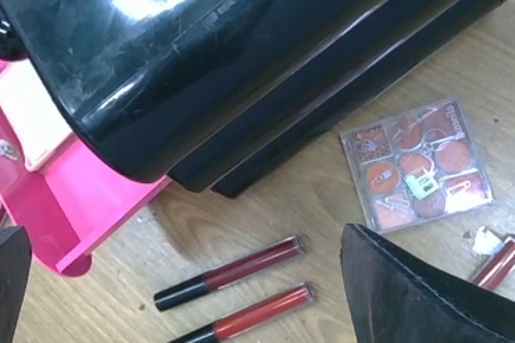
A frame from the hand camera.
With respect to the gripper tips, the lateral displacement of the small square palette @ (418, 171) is 13 cm right.
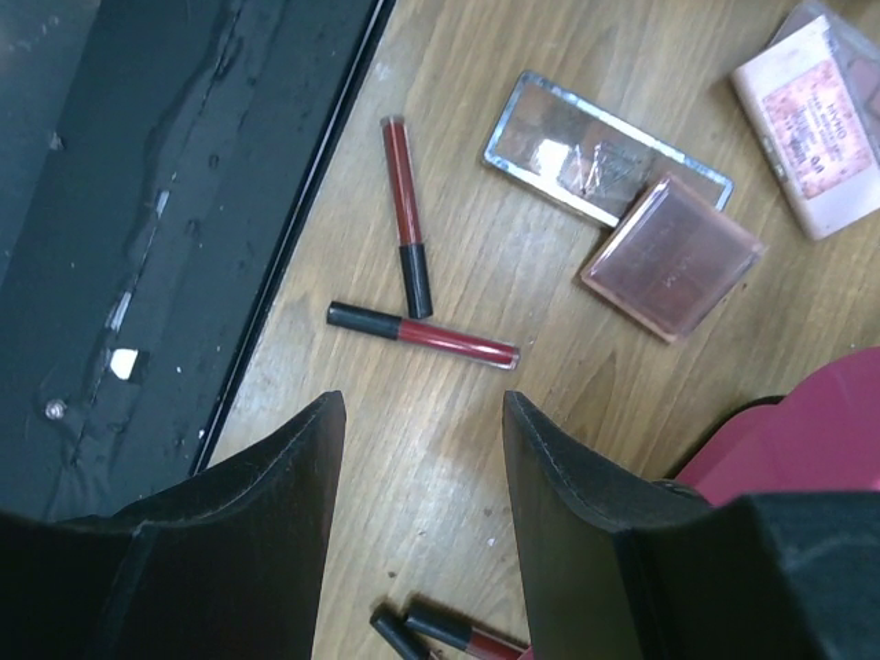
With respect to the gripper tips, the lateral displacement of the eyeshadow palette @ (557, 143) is 7 cm right.
